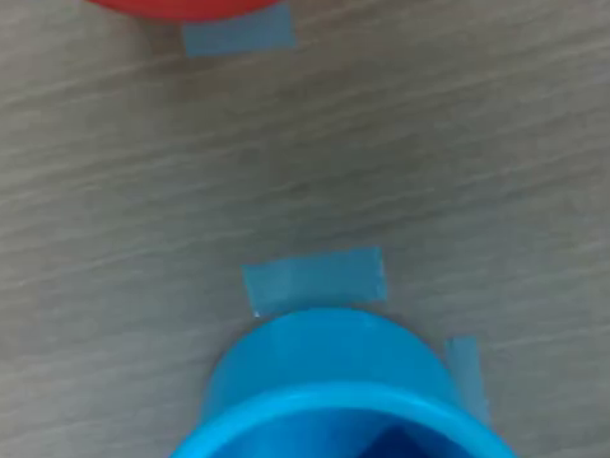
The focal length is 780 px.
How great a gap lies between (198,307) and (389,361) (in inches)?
2.96

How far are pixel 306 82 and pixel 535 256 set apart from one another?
0.089 meters

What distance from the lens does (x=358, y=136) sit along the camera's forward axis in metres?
0.235

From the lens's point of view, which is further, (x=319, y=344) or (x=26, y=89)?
(x=26, y=89)

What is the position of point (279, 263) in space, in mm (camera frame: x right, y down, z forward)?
(-8, 11, 245)

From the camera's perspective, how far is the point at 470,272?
24.6 centimetres

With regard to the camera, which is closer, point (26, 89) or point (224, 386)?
point (224, 386)

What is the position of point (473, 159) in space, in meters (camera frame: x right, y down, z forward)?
(0.050, -0.021, 0.237)

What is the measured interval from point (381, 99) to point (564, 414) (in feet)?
0.392

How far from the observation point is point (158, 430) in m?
0.260

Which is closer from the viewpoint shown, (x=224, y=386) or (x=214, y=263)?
(x=224, y=386)

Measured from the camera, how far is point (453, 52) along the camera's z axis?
22.9 cm

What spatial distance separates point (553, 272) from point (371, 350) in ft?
0.244

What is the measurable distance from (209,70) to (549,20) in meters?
0.097

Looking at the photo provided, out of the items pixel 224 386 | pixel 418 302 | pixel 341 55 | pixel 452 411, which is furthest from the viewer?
pixel 418 302

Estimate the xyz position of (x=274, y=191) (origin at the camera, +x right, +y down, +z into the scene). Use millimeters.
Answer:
(-9, -12, 239)

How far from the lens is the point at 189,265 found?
0.245 m

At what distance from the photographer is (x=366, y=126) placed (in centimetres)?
23.4

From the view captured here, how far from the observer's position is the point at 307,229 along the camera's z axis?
9.53 inches

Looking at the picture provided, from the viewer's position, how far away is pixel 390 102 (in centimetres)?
23.2

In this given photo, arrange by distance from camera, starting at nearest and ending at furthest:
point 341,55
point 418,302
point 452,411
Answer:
1. point 452,411
2. point 341,55
3. point 418,302

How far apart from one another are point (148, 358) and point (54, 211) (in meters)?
0.056

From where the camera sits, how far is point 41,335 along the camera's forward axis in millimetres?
250
